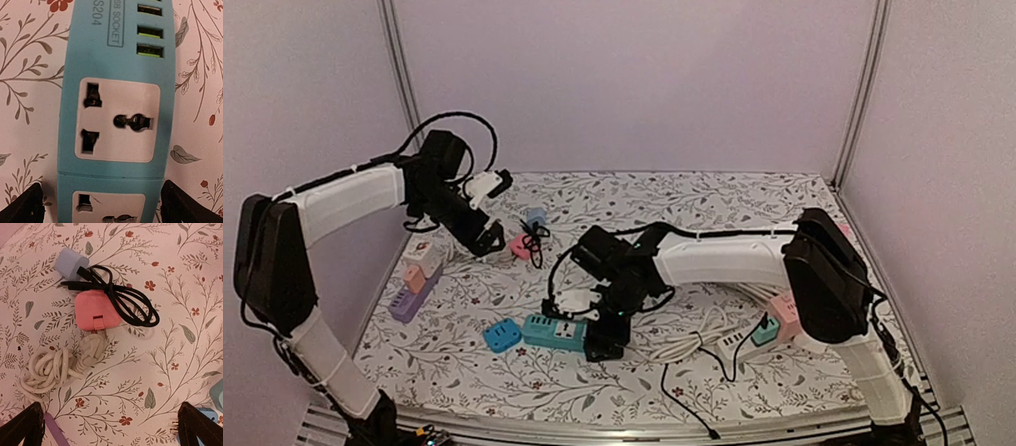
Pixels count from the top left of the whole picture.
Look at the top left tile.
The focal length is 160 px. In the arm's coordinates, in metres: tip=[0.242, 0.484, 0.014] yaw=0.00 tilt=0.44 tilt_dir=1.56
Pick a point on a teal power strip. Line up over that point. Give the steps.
Teal power strip: at (115, 119)
Where the gripper would land: (101, 191)
Offset right in the picture ≈ 0.006 m
Offset up in the picture ≈ 0.048 m
Picture right, in the arm's axes = (cos(yaw), sin(yaw)) = (cos(0.00), sin(0.00)) = (1.000, 0.000)
Picture up, in the arm's axes = (-sin(yaw), cos(yaw)) = (0.000, 1.000)
Move = offset right × picture right + offset up × picture up = 0.006 × (1.000, 0.000) + 0.048 × (0.000, 1.000) = (0.006, 0.048) m
Target = tip + move = (0.242, 0.484) + (0.006, 0.048) = (0.248, 0.532) m
Length of the move = √(0.006² + 0.048²) = 0.048 m
Lined up before moving (within 0.02 m)? 0.048 ≥ 0.02, so no
